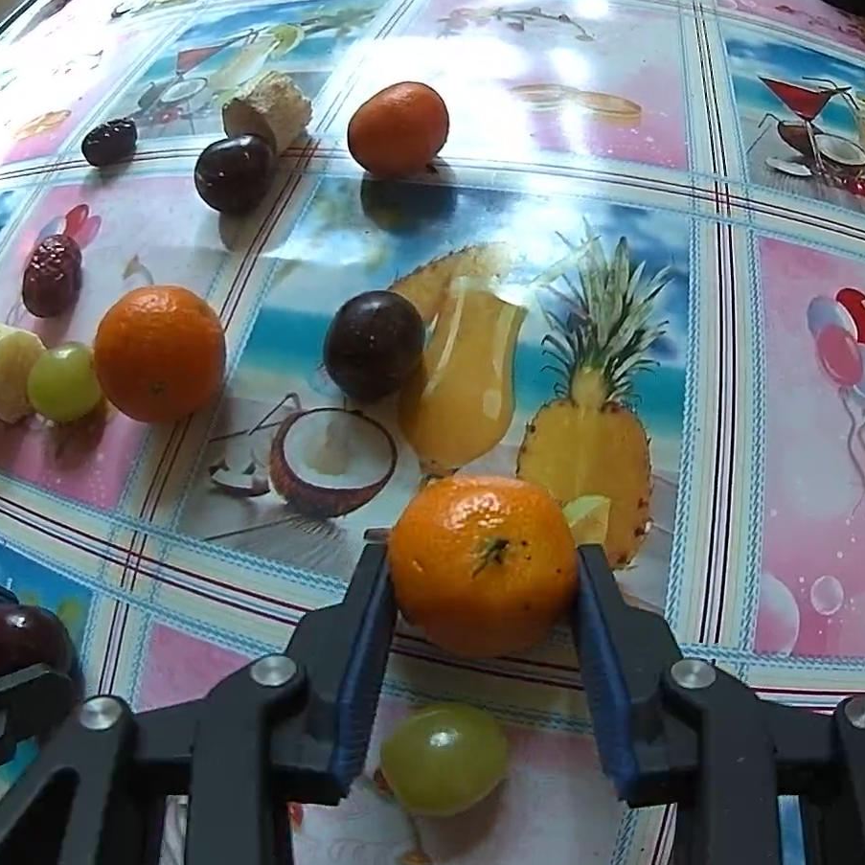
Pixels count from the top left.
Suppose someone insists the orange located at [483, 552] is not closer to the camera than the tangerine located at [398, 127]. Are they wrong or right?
wrong

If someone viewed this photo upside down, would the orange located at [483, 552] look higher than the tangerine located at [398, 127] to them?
yes

